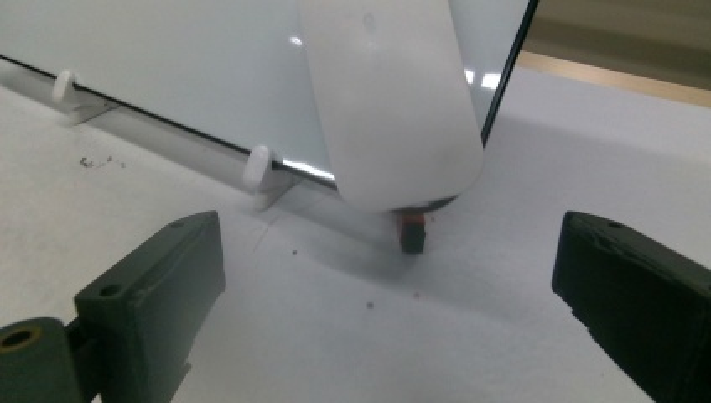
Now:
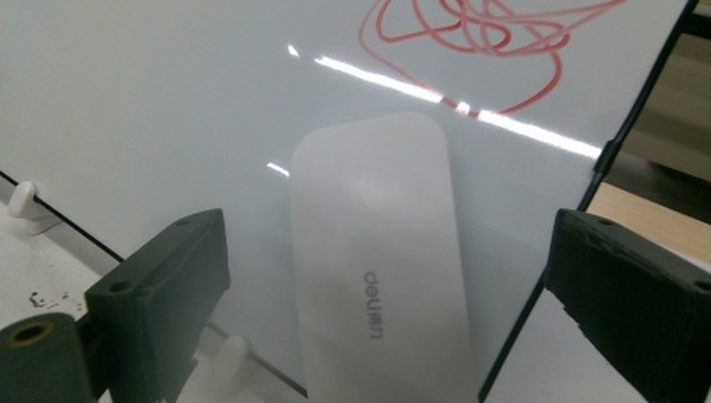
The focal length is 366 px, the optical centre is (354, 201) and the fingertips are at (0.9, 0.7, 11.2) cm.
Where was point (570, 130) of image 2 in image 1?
out of view
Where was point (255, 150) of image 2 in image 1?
out of view
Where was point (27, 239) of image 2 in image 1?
[71, 127]
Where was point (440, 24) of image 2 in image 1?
out of view
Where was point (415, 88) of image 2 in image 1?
out of view
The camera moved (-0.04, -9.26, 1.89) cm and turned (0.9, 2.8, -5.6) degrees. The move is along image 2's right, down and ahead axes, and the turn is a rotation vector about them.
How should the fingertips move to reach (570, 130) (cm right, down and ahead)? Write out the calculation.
Same point in image 1: out of view, so can't triangulate
Estimated depth ≈ 13.7 cm
Right of the camera = (x − centre x) × depth ÷ focal length = (570 − 354) × 13.7 ÷ 366 = 8.1 cm
Down from the camera = (y − centre y) × depth ÷ focal length = (130 − 201) × 13.7 ÷ 366 = -2.7 cm
Offset = (right, down, depth) − fingertips = (8.1, -2.7, 13.7) − (0.9, 0.7, 11.2) = (7.2, -3.4, 2.5) cm
Between the fingers? no
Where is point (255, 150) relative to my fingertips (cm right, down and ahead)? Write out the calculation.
Same point in image 1: out of view, so can't triangulate
Estimated depth ≈ 17.7 cm
Right of the camera = (x − centre x) × depth ÷ focal length = (255 − 354) × 17.7 ÷ 366 = -4.8 cm
Down from the camera = (y − centre y) × depth ÷ focal length = (150 − 201) × 17.7 ÷ 366 = -2.5 cm
Offset = (right, down, depth) − fingertips = (-4.8, -2.5, 17.7) − (0.9, 0.7, 11.2) = (-5.7, -3.2, 6.5) cm
Between the fingers? no
